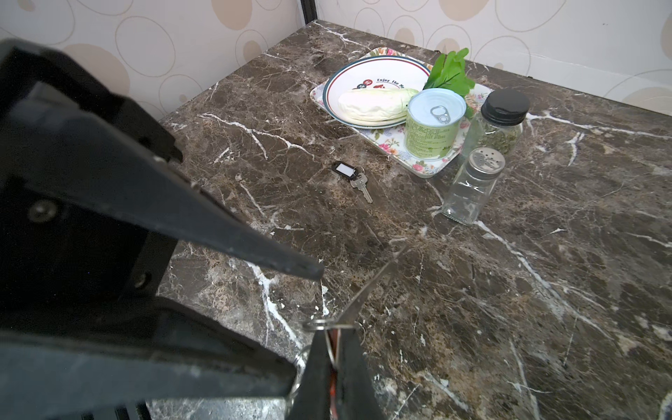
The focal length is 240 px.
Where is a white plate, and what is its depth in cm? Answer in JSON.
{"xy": [383, 72], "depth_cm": 47.0}
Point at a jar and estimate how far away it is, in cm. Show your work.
Pixel: (474, 181)
Opposite edges: (455, 220), (491, 148)
Span in pixels = √((491 - 455)² + (220 - 148)²) = 80 px
Actual span ≈ 8.8 cm
Distance from the camera = focal length · actual span / span in pixels = 240 · 8.8 / 80 = 26.4 cm
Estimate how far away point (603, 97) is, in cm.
39.8
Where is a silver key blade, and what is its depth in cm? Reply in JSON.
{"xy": [348, 315], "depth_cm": 26.2}
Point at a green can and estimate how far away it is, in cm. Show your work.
Pixel: (437, 108)
Opposite edges: (407, 113), (457, 132)
Span in pixels = √((457 - 407)² + (132 - 113)²) = 53 px
Actual span ≈ 7.0 cm
Distance from the camera = focal length · actual span / span in pixels = 240 · 7.0 / 53 = 31.7 cm
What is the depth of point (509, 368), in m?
0.219
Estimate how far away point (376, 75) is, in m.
0.471
